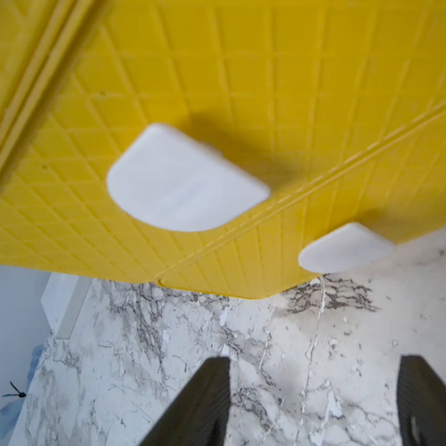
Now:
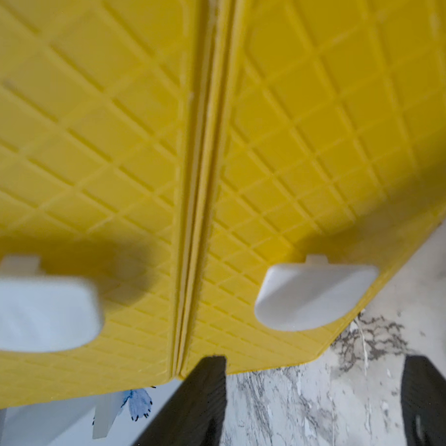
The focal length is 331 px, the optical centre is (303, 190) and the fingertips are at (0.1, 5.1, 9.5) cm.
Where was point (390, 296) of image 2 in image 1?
[366, 268]
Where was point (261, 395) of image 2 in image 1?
[155, 320]
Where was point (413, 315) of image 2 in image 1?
[384, 284]
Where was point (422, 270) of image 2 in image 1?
[402, 257]
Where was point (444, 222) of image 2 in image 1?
[432, 232]
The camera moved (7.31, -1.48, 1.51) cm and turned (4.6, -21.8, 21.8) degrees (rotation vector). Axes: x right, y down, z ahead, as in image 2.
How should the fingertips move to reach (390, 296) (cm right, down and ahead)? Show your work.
Same point in image 1: (366, 268)
Lens distortion: small
With the camera's turn undone = (366, 268) rotated by (-4.6, 21.8, -21.8) degrees = (552, 251)
Parallax in x = 552 - 390 = 162 px
Pixels from centre = 552 - 303 = 249 px
Depth = (focal length * move right - pixels from centre * move ahead) / parallax = (331 * 7.31 - 249 * 1.51) / 162 = (2419.61 - 375.99) / 162 = 2043.62 / 162 = 12.6 cm
Right of the camera ≈ 3.3 cm
Down from the camera ≈ 3.8 cm
Offset = (right, down, depth) - fingertips = (3.3, 3.8, 12.6) - (0.1, 5.1, 9.5) = (3.2, -1.3, 3.1) cm
Between the fingers? no
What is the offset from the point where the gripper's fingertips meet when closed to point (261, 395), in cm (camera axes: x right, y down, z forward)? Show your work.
Same point in image 1: (155, 320)
Lens distortion: small
With the camera's turn undone = (155, 320) rotated by (-4.6, 21.8, -21.8) degrees = (345, 364)
Parallax in x = 345 - 261 = 84 px
Pixels from centre = 345 - 303 = 42 px
Depth = (focal length * move right - pixels from centre * move ahead) / parallax = (331 * 7.31 - 42 * 1.51) / 84 = (2419.61 - 63.42) / 84 = 2356.19 / 84 = 28.0 cm
Right of the camera ≈ -3.6 cm
Down from the camera ≈ 16.2 cm
Offset = (right, down, depth) - fingertips = (-3.6, 16.2, 28.0) - (0.1, 5.1, 9.5) = (-3.7, 11.1, 18.5) cm
Between the fingers? no
